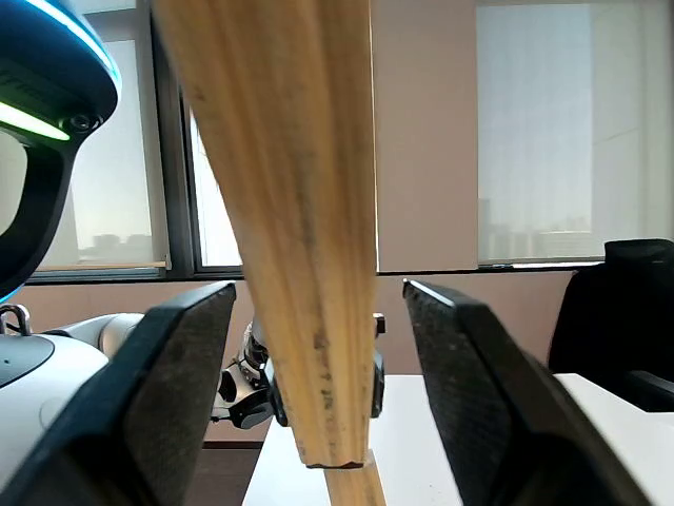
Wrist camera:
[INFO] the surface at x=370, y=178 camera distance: 77 millimetres
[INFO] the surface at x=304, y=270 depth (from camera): 86 millimetres
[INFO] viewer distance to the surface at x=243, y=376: 409 millimetres
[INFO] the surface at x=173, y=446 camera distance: 66 millimetres
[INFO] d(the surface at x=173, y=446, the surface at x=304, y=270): 48 millimetres
